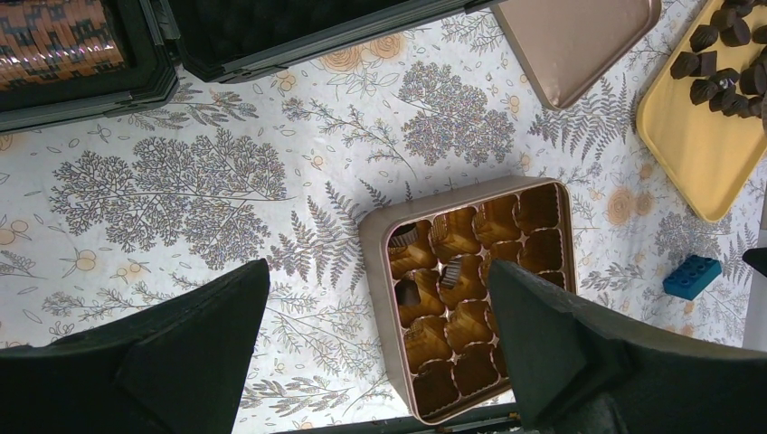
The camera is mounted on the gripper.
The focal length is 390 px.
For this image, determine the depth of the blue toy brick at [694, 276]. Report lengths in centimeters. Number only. 48
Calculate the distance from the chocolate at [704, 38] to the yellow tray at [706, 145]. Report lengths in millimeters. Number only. 130
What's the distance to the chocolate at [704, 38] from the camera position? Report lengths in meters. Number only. 0.45
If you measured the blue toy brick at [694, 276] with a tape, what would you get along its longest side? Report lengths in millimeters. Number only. 69
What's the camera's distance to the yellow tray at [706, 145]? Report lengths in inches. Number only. 19
